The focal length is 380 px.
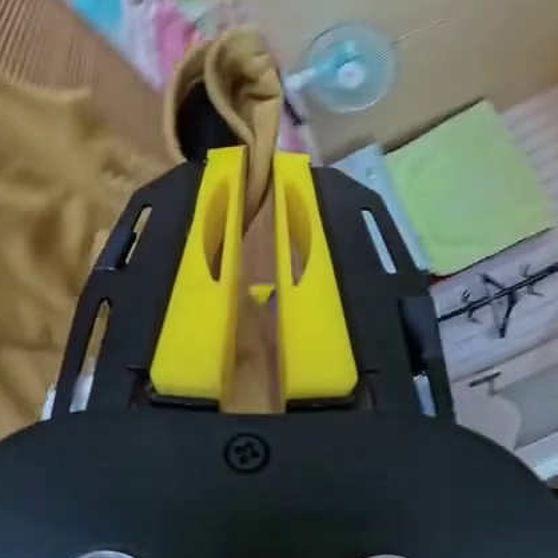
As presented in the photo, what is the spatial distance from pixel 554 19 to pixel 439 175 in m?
1.35

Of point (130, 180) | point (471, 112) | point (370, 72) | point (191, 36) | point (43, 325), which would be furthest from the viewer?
point (471, 112)

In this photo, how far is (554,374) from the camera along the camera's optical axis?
231.2 cm

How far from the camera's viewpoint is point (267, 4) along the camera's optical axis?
127.5 centimetres

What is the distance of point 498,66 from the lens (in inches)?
78.97

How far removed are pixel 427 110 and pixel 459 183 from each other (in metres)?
0.57

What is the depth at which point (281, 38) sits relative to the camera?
4.813 feet

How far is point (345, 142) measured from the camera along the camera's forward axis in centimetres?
249.6

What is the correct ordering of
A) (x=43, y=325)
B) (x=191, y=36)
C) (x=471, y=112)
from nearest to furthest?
(x=43, y=325) < (x=191, y=36) < (x=471, y=112)

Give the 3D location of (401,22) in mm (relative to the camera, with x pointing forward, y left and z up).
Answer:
(1517, -642, 1235)

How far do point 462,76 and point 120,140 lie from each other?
7.903ft

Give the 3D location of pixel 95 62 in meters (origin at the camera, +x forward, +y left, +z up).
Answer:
(0.426, 0.263, 0.289)

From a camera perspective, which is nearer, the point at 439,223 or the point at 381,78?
the point at 381,78

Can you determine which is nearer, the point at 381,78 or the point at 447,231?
the point at 381,78

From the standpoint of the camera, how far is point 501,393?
7.973 feet

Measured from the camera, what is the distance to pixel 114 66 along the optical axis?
466mm

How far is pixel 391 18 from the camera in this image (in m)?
1.48

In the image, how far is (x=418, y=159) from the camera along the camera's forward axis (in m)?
2.50

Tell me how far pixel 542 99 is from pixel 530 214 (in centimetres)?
110.7

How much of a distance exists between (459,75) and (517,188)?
87.0cm

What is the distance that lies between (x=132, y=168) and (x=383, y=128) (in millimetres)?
2384

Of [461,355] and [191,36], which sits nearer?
[191,36]

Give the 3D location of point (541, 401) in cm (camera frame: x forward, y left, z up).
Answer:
(232.7, -181.6, -98.8)
